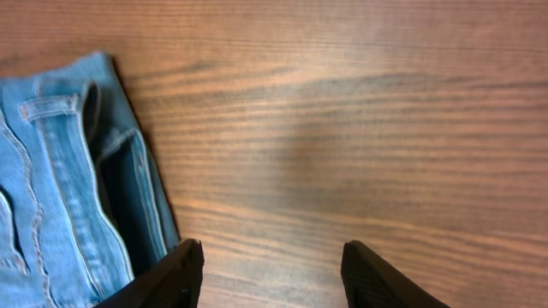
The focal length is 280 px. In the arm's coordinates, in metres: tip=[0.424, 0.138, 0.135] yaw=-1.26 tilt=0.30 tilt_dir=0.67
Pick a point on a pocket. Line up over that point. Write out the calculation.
Pocket: pixel (15, 259)
Going straight down, the gripper lands at: (291, 169)
Gap right in the image ~ -0.283 m
Gap up in the image ~ -0.102 m
Image right, in the arm's axes = (cos(yaw), sin(yaw)) = (cos(-1.26), sin(-1.26)) = (0.306, -0.952)
Image up, in the arm's axes = (-sin(yaw), cos(yaw)) = (0.952, 0.306)
Move = gap right * image right + gap up * image up = -0.283 * (0.306, -0.952) + (-0.102) * (0.952, 0.306) = (-0.184, 0.238) m
New position = tip + move = (0.424, 0.138) + (-0.184, 0.238) = (0.240, 0.376) m
Distance to move = sqrt((-0.184)**2 + 0.238**2) = 0.301 m
Lined up before moving (within 0.02 m)? 0.301 >= 0.02, so no
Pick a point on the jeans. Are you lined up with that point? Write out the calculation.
Jeans: pixel (88, 232)
Going straight down, the gripper lands at: (291, 169)
Gap right in the image ~ -0.169 m
Gap up in the image ~ -0.052 m
Image right, in the arm's axes = (cos(yaw), sin(yaw)) = (cos(-1.26), sin(-1.26)) = (0.306, -0.952)
Image up, in the arm's axes = (-sin(yaw), cos(yaw)) = (0.952, 0.306)
Move = gap right * image right + gap up * image up = -0.169 * (0.306, -0.952) + (-0.052) * (0.952, 0.306) = (-0.101, 0.145) m
New position = tip + move = (0.424, 0.138) + (-0.101, 0.145) = (0.323, 0.283) m
Distance to move = sqrt((-0.101)**2 + 0.145**2) = 0.177 m
Lined up (within 0.02 m)? 0.177 >= 0.02, so no
